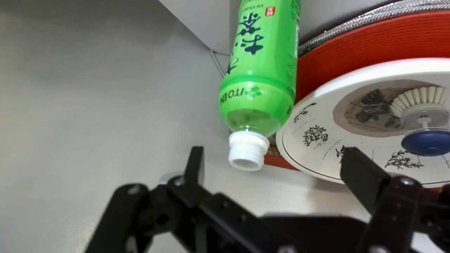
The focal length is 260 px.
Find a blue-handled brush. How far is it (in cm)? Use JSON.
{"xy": [425, 141], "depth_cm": 33.3}
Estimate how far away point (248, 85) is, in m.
0.22
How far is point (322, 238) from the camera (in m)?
0.08
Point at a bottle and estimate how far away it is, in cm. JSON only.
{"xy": [260, 63], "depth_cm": 22.5}
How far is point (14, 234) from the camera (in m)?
0.60
